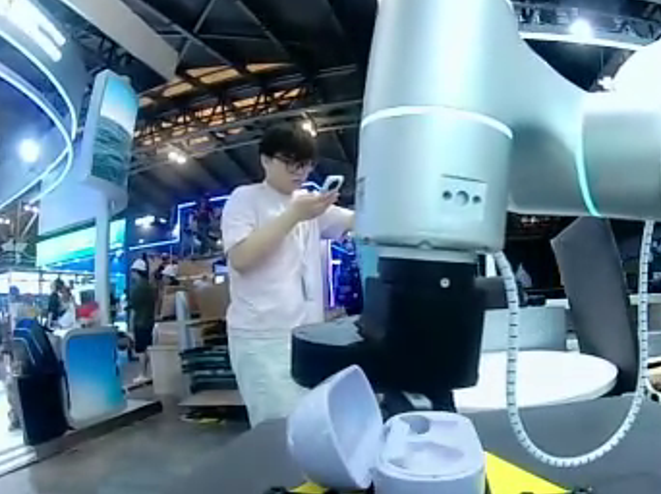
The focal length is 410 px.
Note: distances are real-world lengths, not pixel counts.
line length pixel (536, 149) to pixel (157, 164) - 7.04 meters
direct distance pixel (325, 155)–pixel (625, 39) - 4.79 meters
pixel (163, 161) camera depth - 6.34 meters
